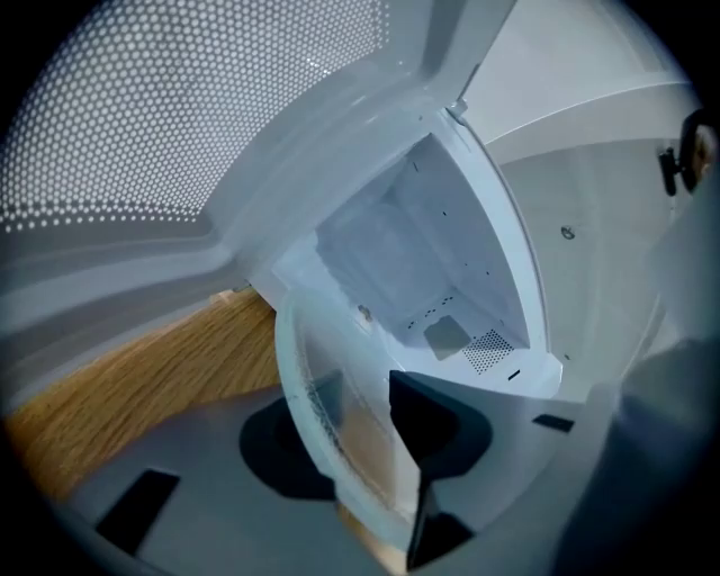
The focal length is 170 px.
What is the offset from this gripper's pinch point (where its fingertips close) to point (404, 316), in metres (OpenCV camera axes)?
(0.103, 0.018, 0.314)

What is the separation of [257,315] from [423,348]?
0.974ft

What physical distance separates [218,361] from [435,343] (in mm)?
328

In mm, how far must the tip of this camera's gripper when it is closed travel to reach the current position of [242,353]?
103

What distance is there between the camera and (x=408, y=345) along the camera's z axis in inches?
13.91

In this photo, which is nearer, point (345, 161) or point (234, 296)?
point (345, 161)

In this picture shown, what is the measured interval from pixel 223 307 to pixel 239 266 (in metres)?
0.049

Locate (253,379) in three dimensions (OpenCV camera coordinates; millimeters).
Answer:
(-83, 71, 110)

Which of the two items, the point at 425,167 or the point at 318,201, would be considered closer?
the point at 318,201

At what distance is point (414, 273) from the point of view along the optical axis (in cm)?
38.2

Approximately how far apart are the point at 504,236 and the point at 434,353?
0.770 ft

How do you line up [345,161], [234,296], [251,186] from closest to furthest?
[251,186]
[345,161]
[234,296]

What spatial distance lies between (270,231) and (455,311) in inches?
14.20

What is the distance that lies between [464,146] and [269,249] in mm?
174

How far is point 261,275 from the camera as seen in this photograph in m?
0.138

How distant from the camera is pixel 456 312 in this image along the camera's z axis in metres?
0.330

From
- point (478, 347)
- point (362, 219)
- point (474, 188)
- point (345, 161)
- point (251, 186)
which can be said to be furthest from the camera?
point (362, 219)

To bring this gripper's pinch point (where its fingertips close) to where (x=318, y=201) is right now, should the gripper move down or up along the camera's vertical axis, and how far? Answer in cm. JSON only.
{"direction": "up", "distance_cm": 11.5}

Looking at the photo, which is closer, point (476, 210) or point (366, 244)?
point (476, 210)

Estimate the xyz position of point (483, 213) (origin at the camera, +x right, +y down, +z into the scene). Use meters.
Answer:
(0.106, -0.066, 0.122)

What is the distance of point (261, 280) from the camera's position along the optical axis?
14.1 cm

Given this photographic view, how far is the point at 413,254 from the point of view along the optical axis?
14.36 inches

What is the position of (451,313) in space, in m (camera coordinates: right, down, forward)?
(0.195, 0.053, 0.338)

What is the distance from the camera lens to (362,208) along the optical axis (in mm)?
323

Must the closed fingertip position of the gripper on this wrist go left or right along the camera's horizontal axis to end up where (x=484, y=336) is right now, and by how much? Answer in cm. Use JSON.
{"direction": "right", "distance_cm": 19.3}

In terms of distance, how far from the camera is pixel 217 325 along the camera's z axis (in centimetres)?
11.0

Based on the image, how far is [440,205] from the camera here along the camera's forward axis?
0.680 feet
